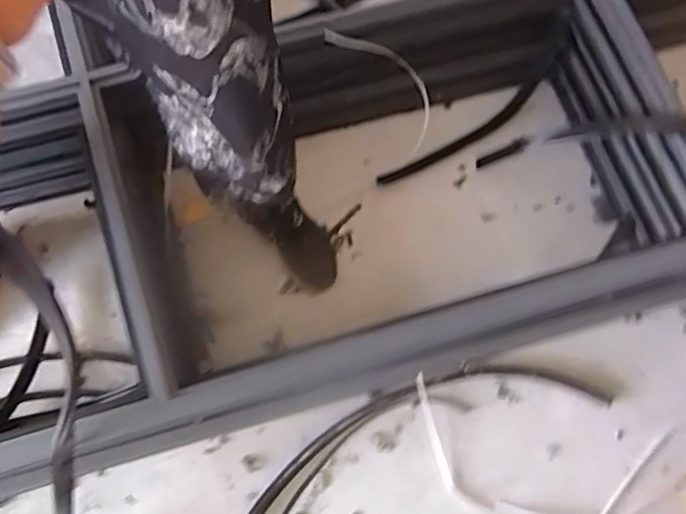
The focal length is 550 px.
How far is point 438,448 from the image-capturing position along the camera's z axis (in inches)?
39.07

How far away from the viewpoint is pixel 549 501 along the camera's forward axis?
1.01 meters

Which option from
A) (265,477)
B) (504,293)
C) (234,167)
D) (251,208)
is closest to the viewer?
(234,167)

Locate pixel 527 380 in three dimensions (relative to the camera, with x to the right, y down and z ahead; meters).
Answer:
(0.344, 0.239, 1.057)

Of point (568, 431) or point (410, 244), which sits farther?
point (410, 244)

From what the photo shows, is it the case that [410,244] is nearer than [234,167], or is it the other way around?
[234,167]

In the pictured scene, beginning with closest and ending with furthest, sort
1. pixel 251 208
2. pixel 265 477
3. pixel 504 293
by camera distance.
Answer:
pixel 265 477
pixel 251 208
pixel 504 293

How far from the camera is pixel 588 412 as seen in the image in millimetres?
1058

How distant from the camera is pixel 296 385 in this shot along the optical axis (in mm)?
990

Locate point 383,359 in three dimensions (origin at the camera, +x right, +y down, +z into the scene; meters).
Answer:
(0.073, 0.199, 1.033)

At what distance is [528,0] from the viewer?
1.27 m

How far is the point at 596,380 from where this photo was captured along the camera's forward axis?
107.3 centimetres

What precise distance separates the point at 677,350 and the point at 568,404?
0.28 m

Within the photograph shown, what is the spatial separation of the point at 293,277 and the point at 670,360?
788 mm

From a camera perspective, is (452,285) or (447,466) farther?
(452,285)

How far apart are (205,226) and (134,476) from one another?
521 millimetres

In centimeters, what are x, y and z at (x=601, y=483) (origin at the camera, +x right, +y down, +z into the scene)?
(47.2, 42.2, 101.6)

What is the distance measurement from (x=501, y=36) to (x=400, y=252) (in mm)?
518

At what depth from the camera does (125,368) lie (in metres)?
0.99

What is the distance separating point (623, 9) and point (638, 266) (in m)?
0.46

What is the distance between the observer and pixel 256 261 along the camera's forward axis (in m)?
1.12

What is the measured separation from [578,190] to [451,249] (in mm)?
287

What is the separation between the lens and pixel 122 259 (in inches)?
32.41
